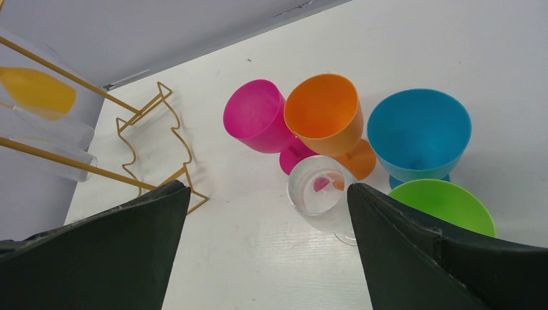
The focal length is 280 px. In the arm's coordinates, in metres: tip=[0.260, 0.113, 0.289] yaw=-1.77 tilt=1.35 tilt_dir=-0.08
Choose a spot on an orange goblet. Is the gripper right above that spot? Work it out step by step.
Orange goblet: at (322, 111)
Spot straight below the gripper: (340, 233)
Error right in the picture ≈ -0.010 m
Error up in the picture ≈ 0.157 m
Picture right, in the arm's axes = (cos(yaw), sin(yaw)) = (cos(-1.77), sin(-1.77)) = (-0.198, -0.980)
Picture up, in the arm's axes = (-sin(yaw), cos(yaw)) = (0.980, -0.198)
Move = error right × picture right + error up × picture up = -0.010 × (-0.198, -0.980) + 0.157 × (0.980, -0.198) = (0.156, -0.021) m
Goal = tip + move = (0.260, 0.113) + (0.156, -0.021) = (0.416, 0.092) m
Length of the move = √(0.156² + (-0.021)²) = 0.157 m
Lined up (within 0.02 m)? 0.157 ≥ 0.02, so no
